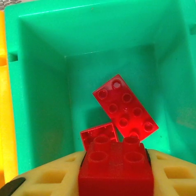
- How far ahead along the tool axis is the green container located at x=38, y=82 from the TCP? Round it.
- Approximately 4 centimetres.
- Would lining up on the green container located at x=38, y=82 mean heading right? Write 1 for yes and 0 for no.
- 0
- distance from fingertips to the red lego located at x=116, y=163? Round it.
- Approximately 2 centimetres.
